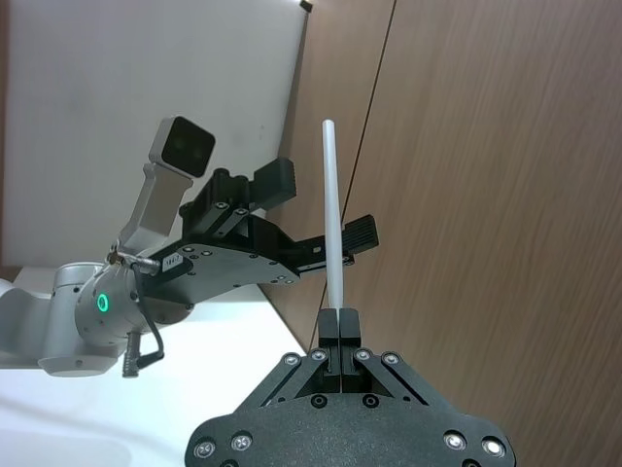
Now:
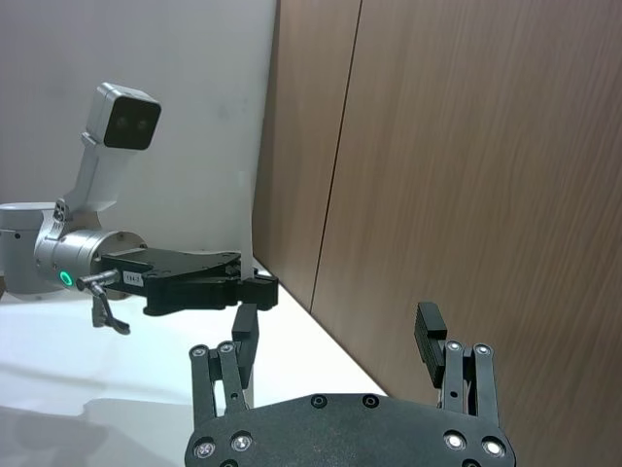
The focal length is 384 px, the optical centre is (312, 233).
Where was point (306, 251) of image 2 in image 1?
[310, 287]
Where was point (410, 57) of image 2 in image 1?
[433, 102]
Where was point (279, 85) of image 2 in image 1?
[298, 112]
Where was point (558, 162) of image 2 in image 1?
[588, 238]
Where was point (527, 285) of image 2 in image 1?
[544, 369]
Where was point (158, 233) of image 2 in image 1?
hidden
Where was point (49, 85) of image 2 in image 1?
[67, 98]
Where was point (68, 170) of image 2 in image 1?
[78, 183]
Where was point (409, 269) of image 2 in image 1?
[415, 326]
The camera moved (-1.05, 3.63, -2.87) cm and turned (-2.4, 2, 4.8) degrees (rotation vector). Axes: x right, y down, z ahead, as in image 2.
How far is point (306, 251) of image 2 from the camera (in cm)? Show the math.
Same point in image 1: (310, 287)
Lens distortion: small
Without the rotation = (310, 287) rotated by (2.4, -2, -4.8) degrees = (300, 271)
Shift in y = 271 - 251 = 20 px
Pixels from centre = 271 - 233 = 38 px
Depth = (focal length * move down - pixels from centre * move ahead) / shift = (384 * 3.63 - 38 * (-2.87)) / 20 = (1393.92 - (-109.06)) / 20 = 1502.98 / 20 = 75.1 cm
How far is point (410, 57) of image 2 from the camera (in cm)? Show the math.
Same point in image 1: (433, 102)
Lens distortion: small
Without the rotation = (433, 102) rotated by (2.4, -2, -4.8) degrees = (408, 76)
Shift in y = 76 - 57 = 19 px
Pixels from centre = 76 - 233 = -157 px
Depth = (focal length * move down - pixels from centre * move ahead) / shift = (384 * 3.63 - (-157) * (-2.87)) / 19 = (1393.92 - 450.59) / 19 = 943.33 / 19 = 49.6 cm
